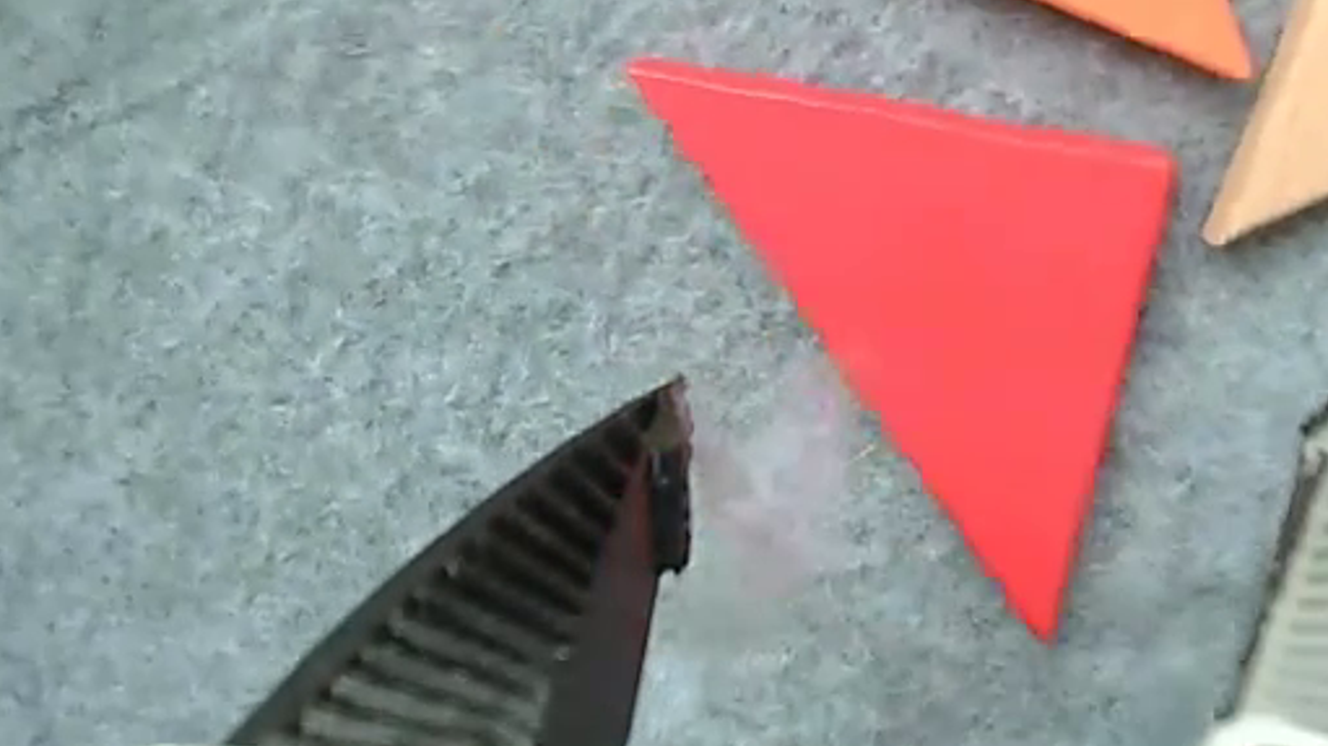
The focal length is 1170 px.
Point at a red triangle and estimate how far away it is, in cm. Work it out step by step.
Pixel: (968, 258)
Endpoints: (835, 354), (1122, 143)
Size in pixels = sqrt((1122 - 835)**2 + (354 - 143)**2) = 356 px
Physical size ~ 4.5 cm
Depth = focal length * physical size / size in pixels = 1170 * 4.5 / 356 = 14.8 cm
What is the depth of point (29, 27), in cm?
16.9
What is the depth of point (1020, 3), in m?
0.15
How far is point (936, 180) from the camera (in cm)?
14.6
